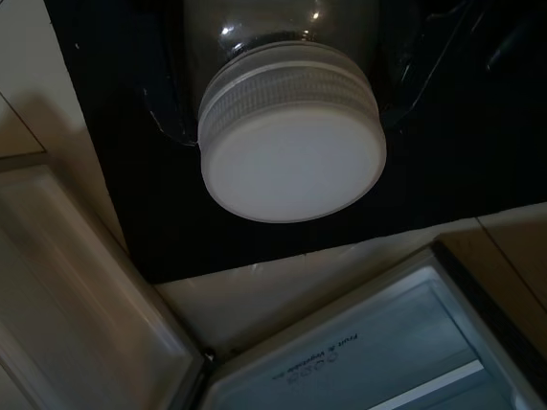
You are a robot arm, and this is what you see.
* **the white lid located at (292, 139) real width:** 3 cm
